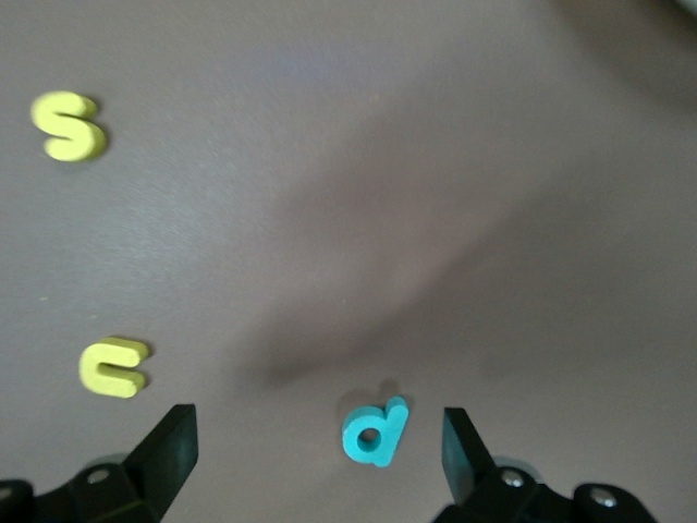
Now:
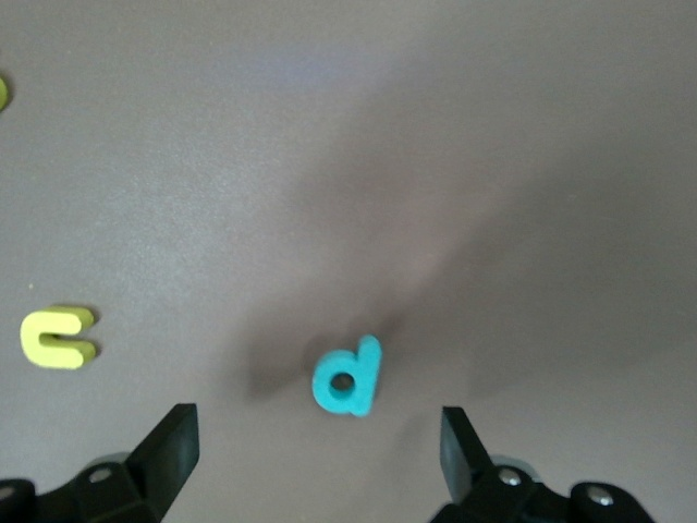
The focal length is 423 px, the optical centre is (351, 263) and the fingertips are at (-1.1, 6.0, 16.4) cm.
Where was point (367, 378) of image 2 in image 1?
[393, 435]
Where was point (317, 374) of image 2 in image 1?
[348, 427]
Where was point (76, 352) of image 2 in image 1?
[129, 383]
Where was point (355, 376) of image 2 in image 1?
[382, 432]
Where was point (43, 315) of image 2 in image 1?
[103, 347]
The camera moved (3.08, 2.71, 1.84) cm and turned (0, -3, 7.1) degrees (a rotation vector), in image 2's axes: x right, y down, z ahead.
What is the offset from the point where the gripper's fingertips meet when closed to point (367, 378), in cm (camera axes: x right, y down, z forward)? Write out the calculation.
In image 1: (393, 435)
Lens distortion: small
Without the rotation = (393, 435) rotated by (0, 3, -7.1) degrees = (437, 428)
Parallax in x = 437 − 367 = 70 px
Pixels from centre = 437 − 351 = 86 px
Depth = (focal length × move right − pixels from centre × move ahead) ÷ parallax = (423 × 3.08 − 86 × 1.84) ÷ 70 = (1302.84 − 158.24) ÷ 70 = 1144.6 ÷ 70 = 16.4 cm
Right of the camera = (x − centre x) × depth ÷ focal length = (367 − 351) × 16.4 ÷ 423 = 0.6 cm
Down from the camera = (y − centre y) × depth ÷ focal length = (378 − 263) × 16.4 ÷ 423 = 4.5 cm
From the fingertips = (right, down, depth) − fingertips = (0.6, 4.5, 16.4) − (-1.1, 6.0, 16.4) = (1.7, -1.5, 0.0) cm
Would closing now pinch that exact spot? maybe
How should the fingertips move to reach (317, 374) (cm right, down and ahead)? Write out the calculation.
In image 1: (348, 427)
Lens distortion: small
Without the rotation = (348, 427) rotated by (0, 3, -7.1) degrees = (390, 425)
Parallax in x = 390 − 317 = 73 px
Pixels from centre = 390 − 351 = 39 px
Depth = (focal length × move right − pixels from centre × move ahead) ÷ parallax = (423 × 3.08 − 39 × 1.84) ÷ 73 = (1302.84 − 71.76) ÷ 73 = 1231.08 ÷ 73 = 16.9 cm
Right of the camera = (x − centre x) × depth ÷ focal length = (317 − 351) × 16.9 ÷ 423 = -1.4 cm
Down from the camera = (y − centre y) × depth ÷ focal length = (374 − 263) × 16.9 ÷ 423 = 4.4 cm
From the fingertips = (right, down, depth) − fingertips = (-1.4, 4.4, 16.9) − (-1.1, 6.0, 16.4) = (-0.3, -1.6, 0.5) cm
Would closing now pinch that exact spot? maybe
